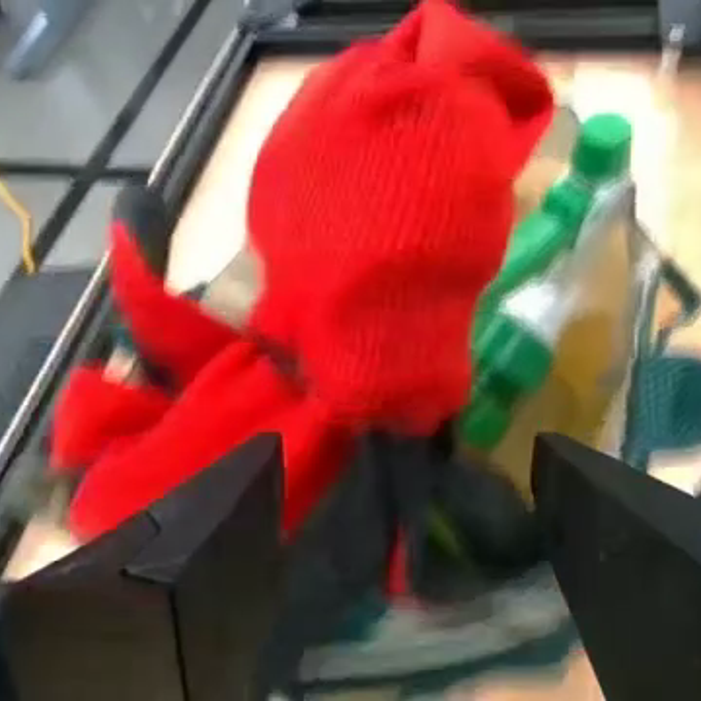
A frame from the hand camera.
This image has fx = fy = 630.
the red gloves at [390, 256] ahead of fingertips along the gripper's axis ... 0.8 centimeters.
